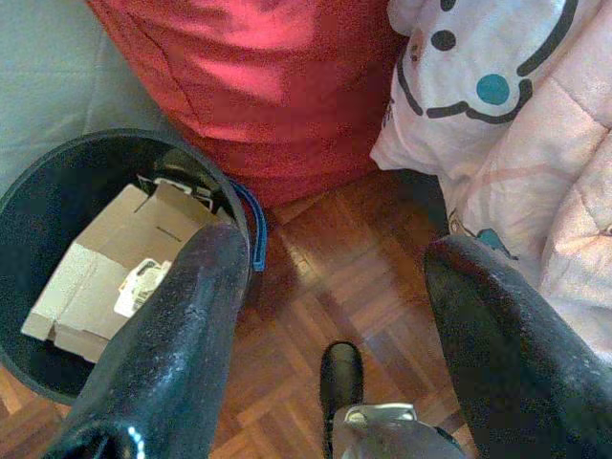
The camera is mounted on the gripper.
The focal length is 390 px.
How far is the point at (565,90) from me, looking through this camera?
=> 26.9 cm.
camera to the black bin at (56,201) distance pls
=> 46.5 cm.
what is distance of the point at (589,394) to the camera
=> 5.4 cm.
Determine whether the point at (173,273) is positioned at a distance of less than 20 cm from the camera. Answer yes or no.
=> Yes.
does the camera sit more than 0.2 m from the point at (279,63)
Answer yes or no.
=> Yes.
